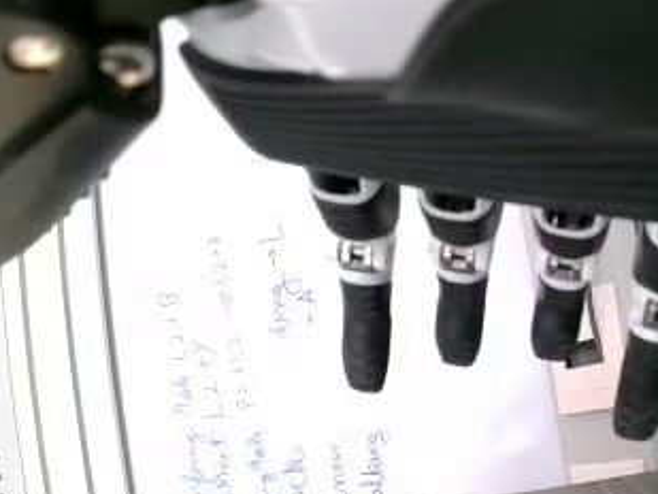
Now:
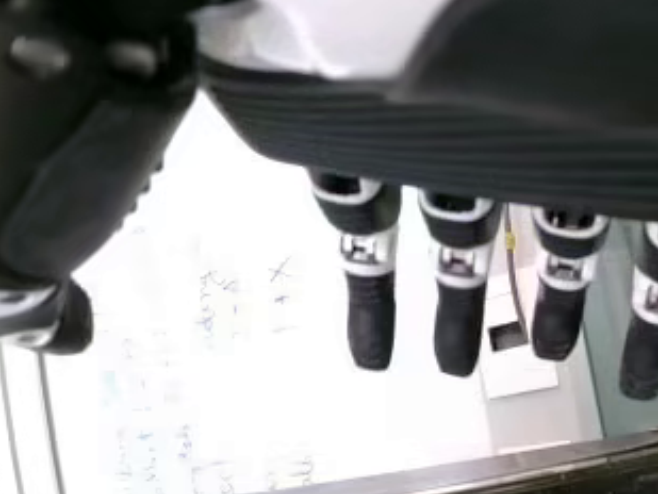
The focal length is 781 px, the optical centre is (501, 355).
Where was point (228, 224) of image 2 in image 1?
[304, 233]
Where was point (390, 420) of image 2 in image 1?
[464, 433]
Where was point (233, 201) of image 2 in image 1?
[309, 210]
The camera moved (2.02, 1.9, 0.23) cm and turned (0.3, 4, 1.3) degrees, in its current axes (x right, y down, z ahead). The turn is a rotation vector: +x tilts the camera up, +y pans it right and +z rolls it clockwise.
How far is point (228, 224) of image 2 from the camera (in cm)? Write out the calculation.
In image 1: (304, 233)
Lens distortion: too large to triangulate
Depth ~ 79.6 cm
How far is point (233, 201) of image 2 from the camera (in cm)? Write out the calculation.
In image 1: (309, 210)
Lens distortion: too large to triangulate
Depth ~ 79.9 cm
